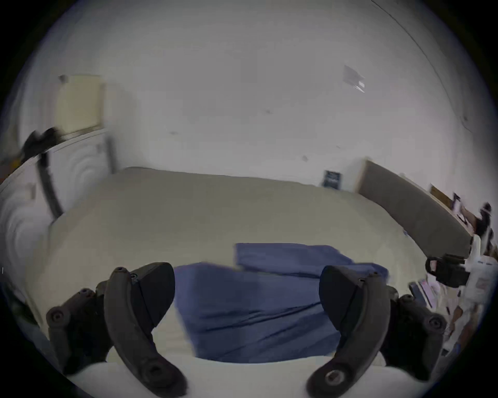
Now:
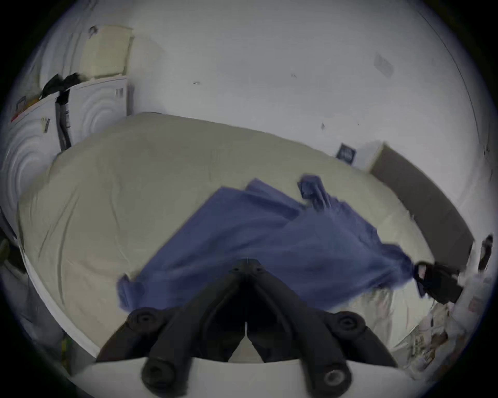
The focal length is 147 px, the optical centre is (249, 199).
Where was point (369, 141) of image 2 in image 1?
[352, 161]
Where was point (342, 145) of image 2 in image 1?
[327, 172]
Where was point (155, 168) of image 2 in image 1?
[158, 256]
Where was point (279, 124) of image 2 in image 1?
[263, 165]
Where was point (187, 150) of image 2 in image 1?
[182, 226]
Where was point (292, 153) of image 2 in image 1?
[281, 199]
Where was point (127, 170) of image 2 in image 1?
[131, 261]
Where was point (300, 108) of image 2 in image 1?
[281, 146]
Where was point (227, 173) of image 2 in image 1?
[227, 251]
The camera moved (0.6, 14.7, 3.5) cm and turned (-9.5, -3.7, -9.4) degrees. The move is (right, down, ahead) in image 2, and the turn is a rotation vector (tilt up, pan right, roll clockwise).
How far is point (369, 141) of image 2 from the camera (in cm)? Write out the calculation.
In image 1: (352, 161)
Lens distortion: too large to triangulate
Depth by eye ≈ 91.2 cm
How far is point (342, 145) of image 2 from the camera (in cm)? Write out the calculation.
In image 1: (327, 172)
Lens distortion: too large to triangulate
Depth by eye ≈ 98.7 cm
